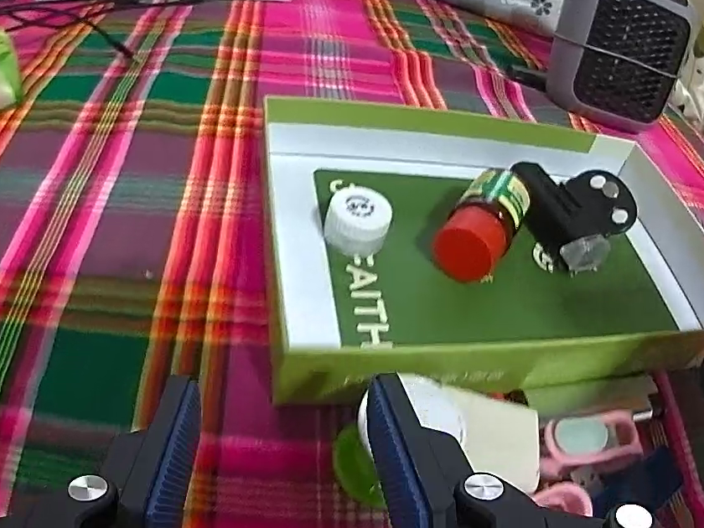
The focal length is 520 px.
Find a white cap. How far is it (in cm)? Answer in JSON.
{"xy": [357, 223], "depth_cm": 21.0}
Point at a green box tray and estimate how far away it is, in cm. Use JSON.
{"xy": [298, 273], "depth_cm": 21.3}
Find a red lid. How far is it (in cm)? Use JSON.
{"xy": [483, 227], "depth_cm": 20.3}
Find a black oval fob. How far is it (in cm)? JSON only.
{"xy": [604, 198], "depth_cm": 24.7}
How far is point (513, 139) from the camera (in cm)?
26.7
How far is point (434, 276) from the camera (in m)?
0.219
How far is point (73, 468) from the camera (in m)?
0.150
